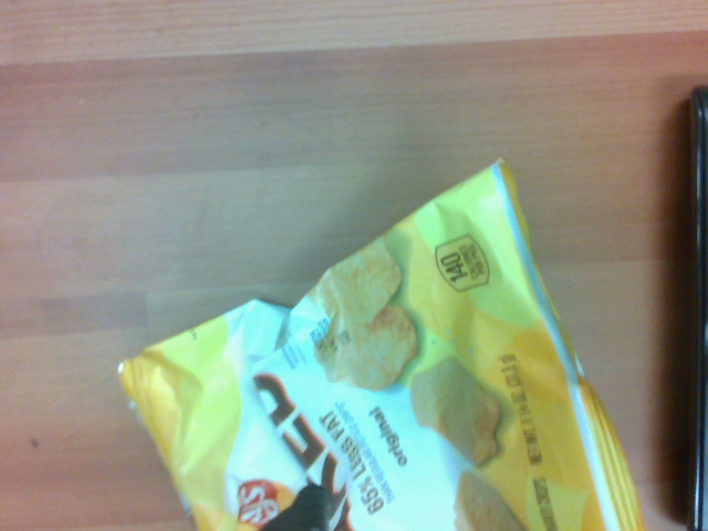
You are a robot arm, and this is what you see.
- estimated depth of point (666, 344) (inches): 12
- distance camera to point (288, 199) (inches): 11
- point (254, 133) range from camera (inches): 11
- point (71, 486) distance to camera (inches): 11
- point (288, 199)–point (147, 51) distance (inches): 3
